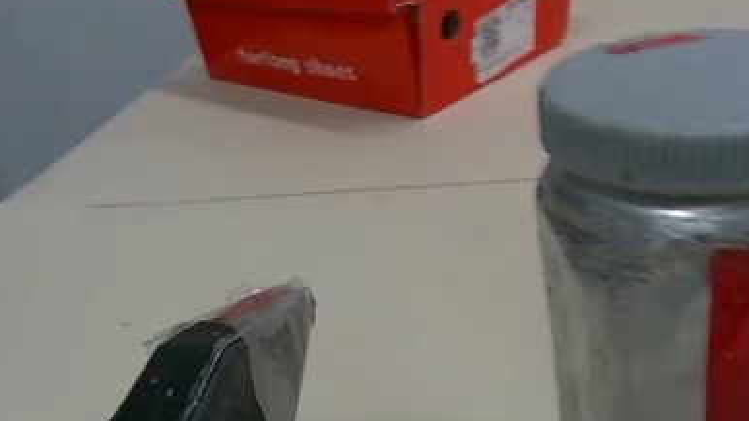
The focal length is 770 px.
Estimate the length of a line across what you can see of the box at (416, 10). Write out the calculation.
Real span ≈ 25.1 cm
Opposite edges: (191, 14), (568, 8)
Span in the image = √((568 − 191)² + (14 − 8)²) = 377 px
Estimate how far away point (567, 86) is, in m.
0.118
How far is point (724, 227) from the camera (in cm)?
10.2
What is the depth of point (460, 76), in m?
0.441
